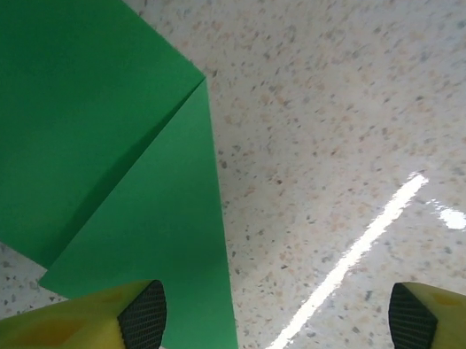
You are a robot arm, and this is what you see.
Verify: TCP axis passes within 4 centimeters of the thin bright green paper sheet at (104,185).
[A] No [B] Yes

[A] No

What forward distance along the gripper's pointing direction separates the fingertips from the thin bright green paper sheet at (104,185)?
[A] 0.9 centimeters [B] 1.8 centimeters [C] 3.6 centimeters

[C] 3.6 centimeters

